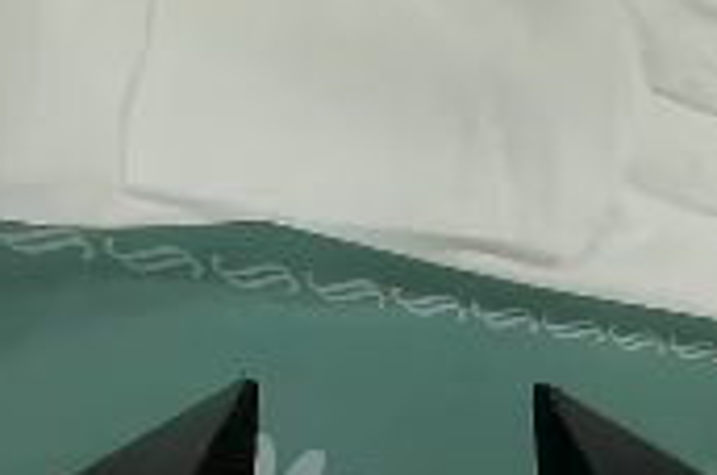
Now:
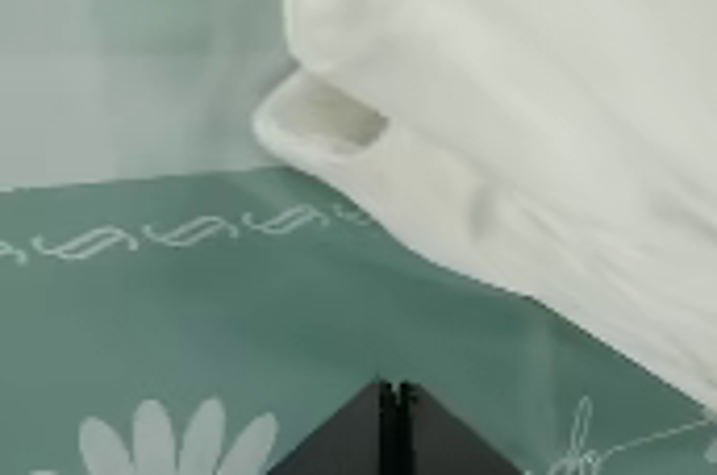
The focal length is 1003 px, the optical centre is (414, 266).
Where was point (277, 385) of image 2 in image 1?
[377, 454]
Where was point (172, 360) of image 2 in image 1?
[294, 403]
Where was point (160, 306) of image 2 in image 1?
[297, 349]
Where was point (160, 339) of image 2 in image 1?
[289, 380]
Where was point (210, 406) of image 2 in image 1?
[314, 456]
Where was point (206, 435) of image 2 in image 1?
out of view
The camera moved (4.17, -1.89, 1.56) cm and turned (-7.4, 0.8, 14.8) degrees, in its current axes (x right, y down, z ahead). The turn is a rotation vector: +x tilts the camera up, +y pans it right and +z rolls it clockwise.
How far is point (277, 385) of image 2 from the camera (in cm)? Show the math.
Match in image 1: (377, 454)
Lens distortion: small
With the camera's turn undone = (377, 454) rotated by (7.4, -0.8, -14.8) degrees = (396, 329)
Parallax in x = 396 - 277 = 119 px
Pixels from centre = 396 - 414 = -18 px
Depth = (focal length · move right - pixels from centre · move ahead) / parallax = (1003 · 4.17 - (-18) · 1.56) / 119 = (4182.51 - (-28.08)) / 119 = 4210.59 / 119 = 35.4 cm
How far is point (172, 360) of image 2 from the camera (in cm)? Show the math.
Match in image 1: (294, 403)
Lens distortion: small
With the camera's turn undone = (294, 403) rotated by (7.4, -0.8, -14.8) degrees = (303, 302)
Parallax in x = 303 - 172 = 131 px
Pixels from centre = 303 - 414 = -111 px
Depth = (focal length · move right - pixels from centre · move ahead) / parallax = (1003 · 4.17 - (-111) · 1.56) / 131 = (4182.51 - (-173.16)) / 131 = 4355.67 / 131 = 33.2 cm
